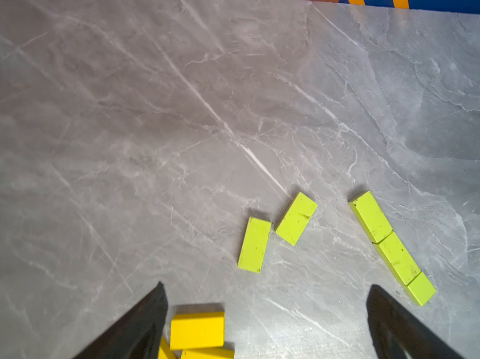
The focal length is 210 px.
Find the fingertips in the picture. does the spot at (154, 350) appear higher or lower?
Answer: Lower.
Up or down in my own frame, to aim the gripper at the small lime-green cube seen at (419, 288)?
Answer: down
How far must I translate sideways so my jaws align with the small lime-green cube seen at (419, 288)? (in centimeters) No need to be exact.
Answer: 20 to the right
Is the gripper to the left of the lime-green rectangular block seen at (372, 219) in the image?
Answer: Yes.
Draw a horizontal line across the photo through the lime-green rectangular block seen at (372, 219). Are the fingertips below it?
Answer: Yes.
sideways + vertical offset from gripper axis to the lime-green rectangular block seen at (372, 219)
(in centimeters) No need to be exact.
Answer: 14 to the right, 8 down
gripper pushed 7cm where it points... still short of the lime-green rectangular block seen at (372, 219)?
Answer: Yes.
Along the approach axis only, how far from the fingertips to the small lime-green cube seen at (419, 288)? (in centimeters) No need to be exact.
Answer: 12
